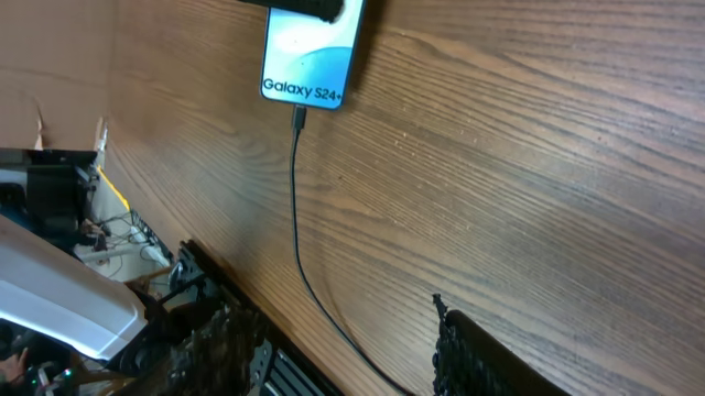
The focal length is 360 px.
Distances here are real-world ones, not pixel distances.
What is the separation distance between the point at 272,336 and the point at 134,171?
0.469 meters

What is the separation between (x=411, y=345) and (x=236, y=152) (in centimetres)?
32.7

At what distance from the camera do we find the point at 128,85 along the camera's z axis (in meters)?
0.692

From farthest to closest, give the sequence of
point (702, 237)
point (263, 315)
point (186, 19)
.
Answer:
point (186, 19) > point (263, 315) > point (702, 237)

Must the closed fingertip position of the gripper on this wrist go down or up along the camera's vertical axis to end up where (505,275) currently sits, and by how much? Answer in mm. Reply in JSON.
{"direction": "down", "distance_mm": 26}

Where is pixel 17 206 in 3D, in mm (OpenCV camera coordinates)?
(-2702, 81, 2879)

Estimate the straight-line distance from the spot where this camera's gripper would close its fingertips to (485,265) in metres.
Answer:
0.219

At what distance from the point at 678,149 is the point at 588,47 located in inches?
3.23

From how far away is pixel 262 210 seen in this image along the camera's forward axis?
45.5 cm

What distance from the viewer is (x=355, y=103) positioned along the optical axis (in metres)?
0.353

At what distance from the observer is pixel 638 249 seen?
223 millimetres

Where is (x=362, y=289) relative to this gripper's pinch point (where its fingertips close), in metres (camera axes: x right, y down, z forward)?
(0.014, 0.060, 0.268)

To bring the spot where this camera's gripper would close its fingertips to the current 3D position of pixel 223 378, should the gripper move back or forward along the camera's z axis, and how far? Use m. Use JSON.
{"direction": "back", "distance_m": 0.021}

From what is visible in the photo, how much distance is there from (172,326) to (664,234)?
439 millimetres

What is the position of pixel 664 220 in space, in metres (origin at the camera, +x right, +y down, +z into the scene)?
(0.191, 0.015, 0.214)

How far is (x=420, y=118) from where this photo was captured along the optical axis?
31.0 centimetres

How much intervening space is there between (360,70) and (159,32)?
1.466ft

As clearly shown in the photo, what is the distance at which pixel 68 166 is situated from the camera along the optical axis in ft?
10.147

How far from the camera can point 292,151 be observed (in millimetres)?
400

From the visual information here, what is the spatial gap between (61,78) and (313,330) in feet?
2.319

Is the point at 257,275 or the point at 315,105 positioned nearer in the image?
the point at 315,105

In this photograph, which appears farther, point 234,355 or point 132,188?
point 132,188

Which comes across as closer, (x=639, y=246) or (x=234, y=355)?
(x=234, y=355)

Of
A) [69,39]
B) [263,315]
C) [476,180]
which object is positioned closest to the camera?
[476,180]

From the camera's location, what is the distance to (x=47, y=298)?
294 millimetres

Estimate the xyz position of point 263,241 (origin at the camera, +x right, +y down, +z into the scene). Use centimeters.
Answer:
(-10.9, 5.8, 45.8)

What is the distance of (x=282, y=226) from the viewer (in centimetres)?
43.4
